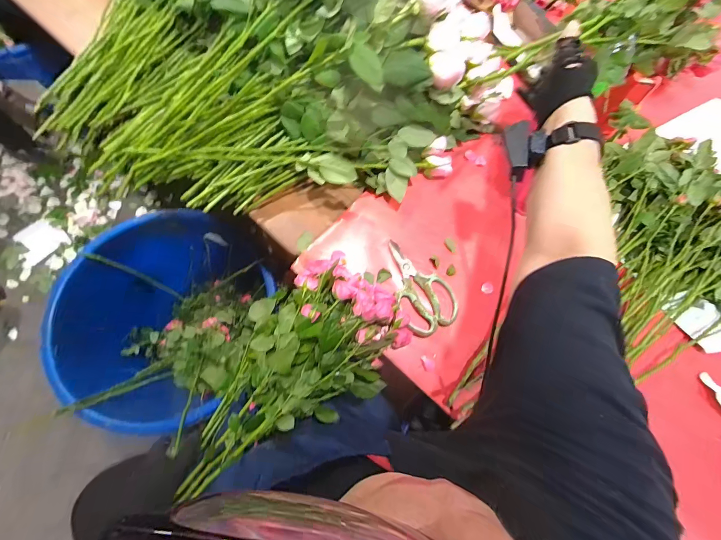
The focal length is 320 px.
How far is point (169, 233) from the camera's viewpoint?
884 mm

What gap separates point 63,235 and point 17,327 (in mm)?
396

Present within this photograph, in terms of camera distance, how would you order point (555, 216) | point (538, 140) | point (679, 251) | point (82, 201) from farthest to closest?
point (82, 201), point (679, 251), point (538, 140), point (555, 216)

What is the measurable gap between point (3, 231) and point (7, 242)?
2.64 inches

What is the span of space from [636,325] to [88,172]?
6.373 ft

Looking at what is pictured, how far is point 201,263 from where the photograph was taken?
104.2 cm

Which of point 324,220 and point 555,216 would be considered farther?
point 324,220

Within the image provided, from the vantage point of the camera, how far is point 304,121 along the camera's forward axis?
1.634 ft

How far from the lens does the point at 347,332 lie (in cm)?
45.4

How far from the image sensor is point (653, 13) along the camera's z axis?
0.52 metres

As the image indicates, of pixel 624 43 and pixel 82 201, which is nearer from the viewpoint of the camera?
pixel 624 43

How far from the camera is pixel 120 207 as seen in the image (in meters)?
1.39

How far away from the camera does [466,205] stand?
570mm

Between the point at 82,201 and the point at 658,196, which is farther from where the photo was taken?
the point at 82,201

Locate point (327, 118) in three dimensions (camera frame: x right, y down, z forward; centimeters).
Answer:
(-5.0, -23.2, 48.8)

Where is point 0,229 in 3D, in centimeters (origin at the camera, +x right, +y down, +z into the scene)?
(-152.3, -16.9, 134.6)

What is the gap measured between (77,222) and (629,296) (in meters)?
1.87

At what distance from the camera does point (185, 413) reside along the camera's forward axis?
65.2cm

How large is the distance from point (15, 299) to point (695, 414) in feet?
6.78

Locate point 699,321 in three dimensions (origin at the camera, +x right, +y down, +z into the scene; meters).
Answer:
(0.559, 0.085, 0.522)

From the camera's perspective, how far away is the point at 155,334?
94.6 cm

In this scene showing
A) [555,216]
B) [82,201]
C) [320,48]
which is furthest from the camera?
[82,201]

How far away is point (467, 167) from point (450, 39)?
203 mm
